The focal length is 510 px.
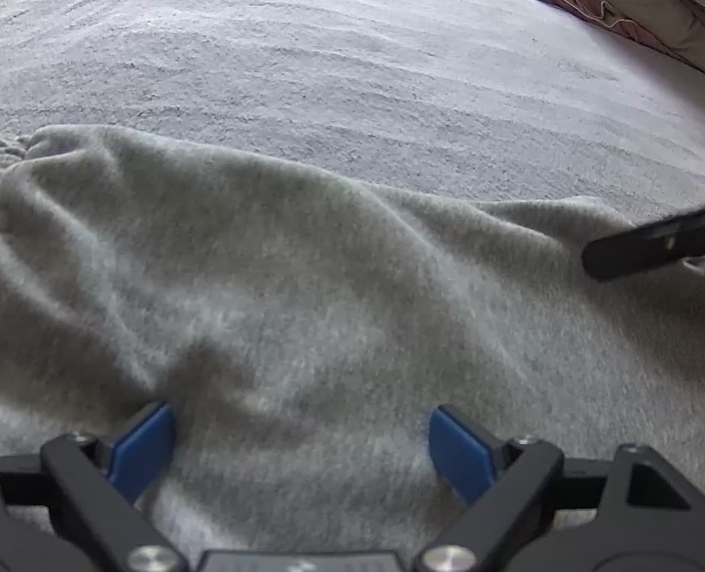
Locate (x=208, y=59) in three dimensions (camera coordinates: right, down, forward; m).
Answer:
(-0.099, -0.162, 0.324)

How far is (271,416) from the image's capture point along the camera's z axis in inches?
5.77

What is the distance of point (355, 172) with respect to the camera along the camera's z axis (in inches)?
10.49

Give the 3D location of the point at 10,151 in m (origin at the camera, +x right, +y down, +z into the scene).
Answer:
(-0.128, -0.052, 0.154)

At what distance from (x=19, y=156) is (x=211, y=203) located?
78mm

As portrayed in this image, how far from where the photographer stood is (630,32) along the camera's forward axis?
2.405ft

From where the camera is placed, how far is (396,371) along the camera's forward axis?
0.556ft

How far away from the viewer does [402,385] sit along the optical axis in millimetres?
167

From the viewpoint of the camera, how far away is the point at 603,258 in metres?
0.184

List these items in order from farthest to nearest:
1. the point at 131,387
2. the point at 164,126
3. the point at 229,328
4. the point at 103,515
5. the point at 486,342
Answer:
the point at 164,126 > the point at 486,342 > the point at 229,328 > the point at 131,387 > the point at 103,515

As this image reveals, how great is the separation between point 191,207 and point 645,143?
1.368 ft

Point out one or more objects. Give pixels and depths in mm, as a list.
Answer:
- pale grey blanket (238, 19): 390 mm
- grey fleece garment (265, 290): 178 mm

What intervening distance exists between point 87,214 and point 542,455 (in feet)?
0.517

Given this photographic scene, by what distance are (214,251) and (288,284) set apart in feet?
0.099

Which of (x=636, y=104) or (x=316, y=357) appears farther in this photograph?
(x=636, y=104)

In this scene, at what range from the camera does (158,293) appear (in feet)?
0.537

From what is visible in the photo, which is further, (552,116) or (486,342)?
(552,116)

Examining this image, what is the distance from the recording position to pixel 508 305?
0.207 meters
